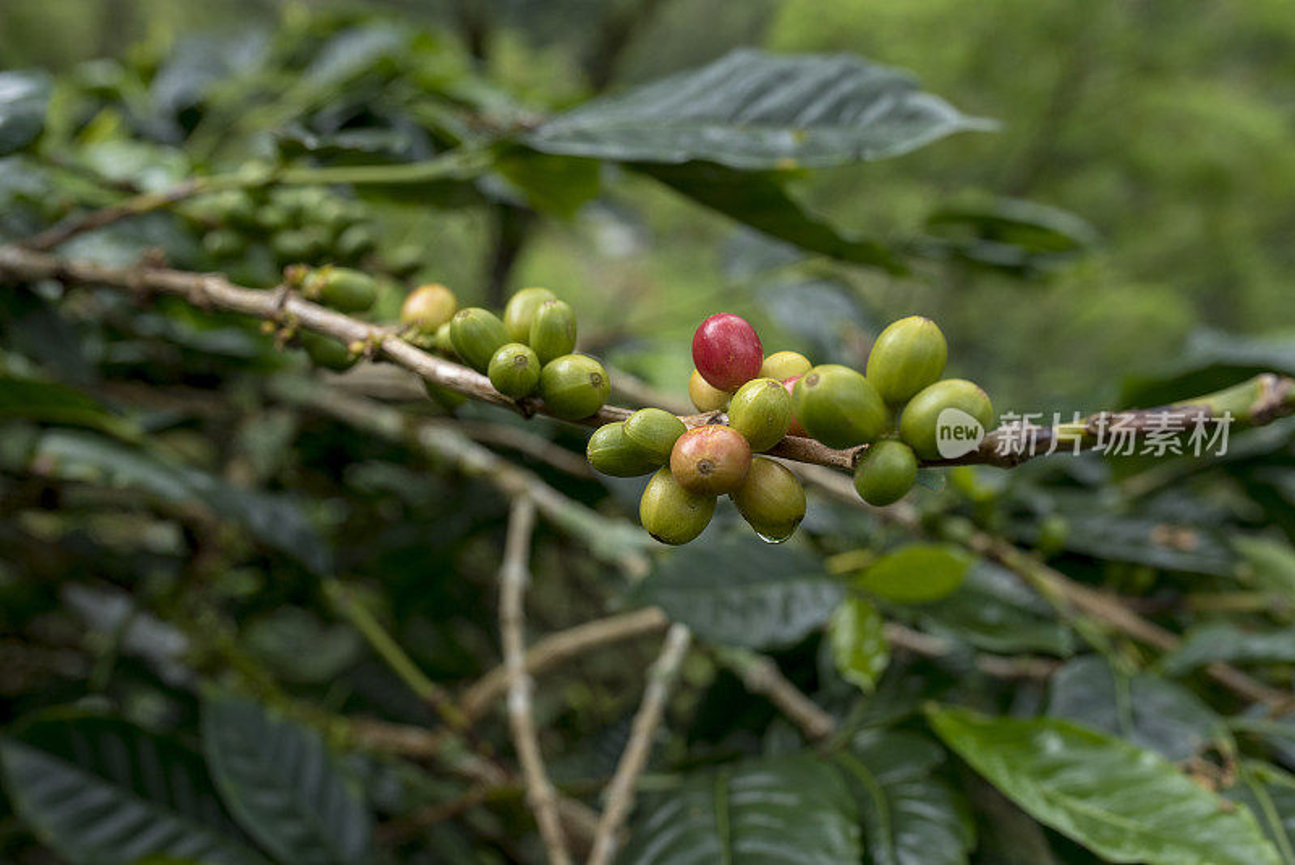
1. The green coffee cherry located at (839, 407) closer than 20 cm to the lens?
Yes
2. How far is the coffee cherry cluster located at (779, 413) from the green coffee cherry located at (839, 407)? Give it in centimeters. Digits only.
1.0
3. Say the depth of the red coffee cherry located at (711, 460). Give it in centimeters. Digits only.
15.6
